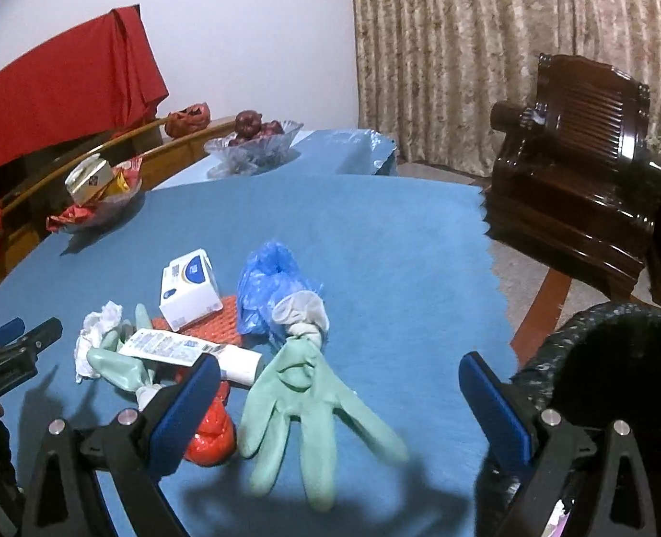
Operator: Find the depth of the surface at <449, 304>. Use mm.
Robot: Somewhere near 263 mm.
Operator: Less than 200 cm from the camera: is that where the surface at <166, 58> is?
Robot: Yes
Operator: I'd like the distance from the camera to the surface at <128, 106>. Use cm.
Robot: Approximately 90.7 cm.
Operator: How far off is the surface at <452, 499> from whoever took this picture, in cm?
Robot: The surface at <452, 499> sits about 12.6 cm away.
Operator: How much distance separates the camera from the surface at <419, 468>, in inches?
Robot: Looks like 5.8 in.
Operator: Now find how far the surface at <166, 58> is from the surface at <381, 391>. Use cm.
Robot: The distance is about 183.1 cm.
